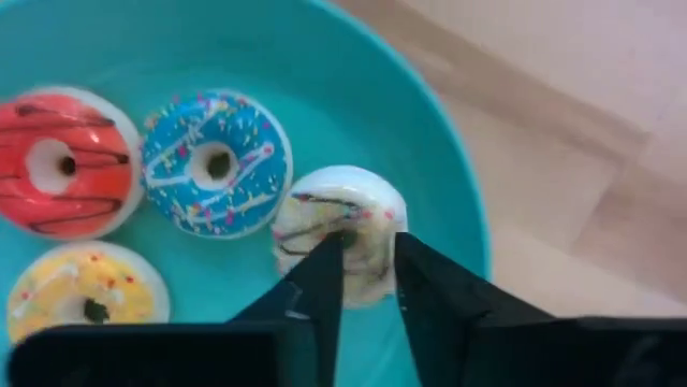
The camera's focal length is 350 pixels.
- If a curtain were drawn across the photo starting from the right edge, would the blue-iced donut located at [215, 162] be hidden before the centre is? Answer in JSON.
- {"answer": "no"}
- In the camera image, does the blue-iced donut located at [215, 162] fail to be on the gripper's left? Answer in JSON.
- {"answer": "no"}
